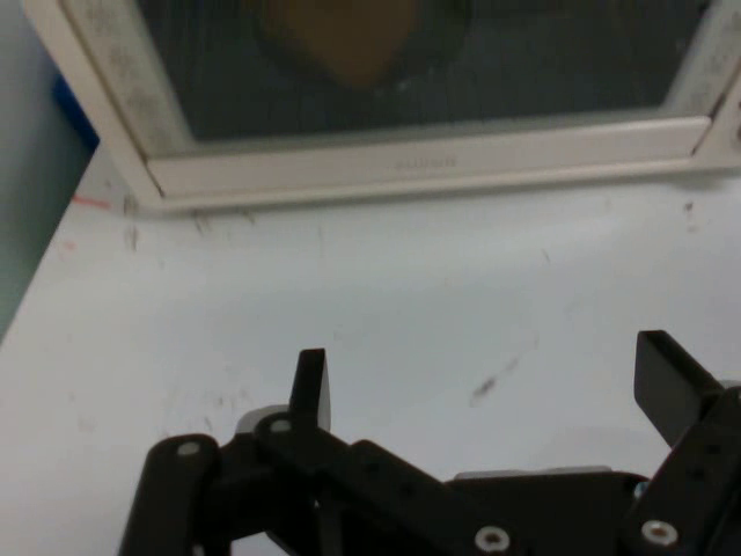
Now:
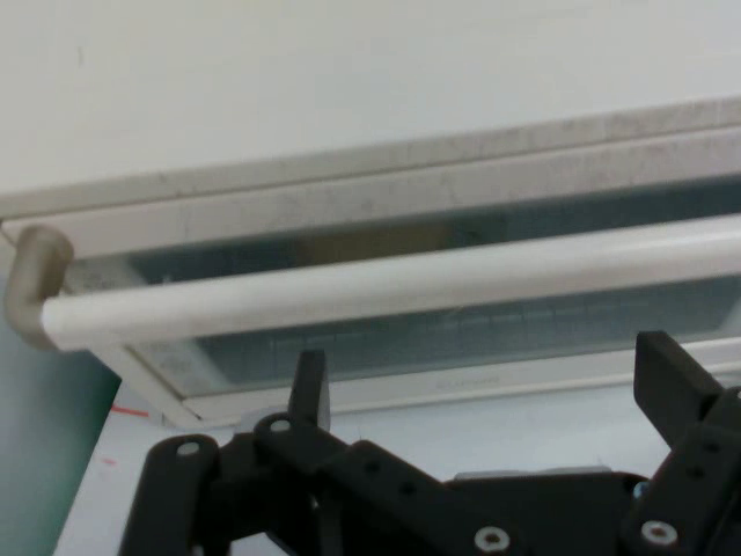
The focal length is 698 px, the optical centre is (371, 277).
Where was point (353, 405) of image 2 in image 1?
[314, 190]
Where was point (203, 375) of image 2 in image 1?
[168, 126]
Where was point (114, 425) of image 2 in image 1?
[75, 213]
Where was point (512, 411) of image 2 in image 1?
[466, 208]
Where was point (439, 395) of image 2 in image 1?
[398, 181]
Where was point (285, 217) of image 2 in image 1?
out of view
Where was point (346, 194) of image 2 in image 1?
out of view
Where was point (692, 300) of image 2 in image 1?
[640, 67]
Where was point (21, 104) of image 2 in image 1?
out of view
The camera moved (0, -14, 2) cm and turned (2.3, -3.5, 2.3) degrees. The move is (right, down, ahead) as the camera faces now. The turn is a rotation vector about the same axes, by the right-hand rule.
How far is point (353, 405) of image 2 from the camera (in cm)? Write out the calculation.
Match in image 1: (314, 190)
Lens distortion: small
Without the rotation = (314, 190) rotated by (-2.3, 3.5, -2.3) degrees = (354, 220)
Parallax in y = 220 - 405 = -185 px
Pixels from centre = 220 - 277 = -57 px
Depth = (focal length * move down - pixels from centre * move ahead) / parallax = (698 * (-14) - (-57) * 2) / (-185) = (-9772 - (-114)) / (-185) = -9658 / (-185) = 52.2 cm
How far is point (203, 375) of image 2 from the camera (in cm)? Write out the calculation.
Match in image 1: (168, 126)
Lens distortion: small
Without the rotation = (168, 126) rotated by (-2.3, 3.5, -2.3) degrees = (210, 164)
Parallax in y = 164 - 375 = -211 px
Pixels from centre = 164 - 277 = -113 px
Depth = (focal length * move down - pixels from centre * move ahead) / parallax = (698 * (-14) - (-113) * 2) / (-211) = (-9772 - (-226)) / (-211) = -9546 / (-211) = 45.2 cm
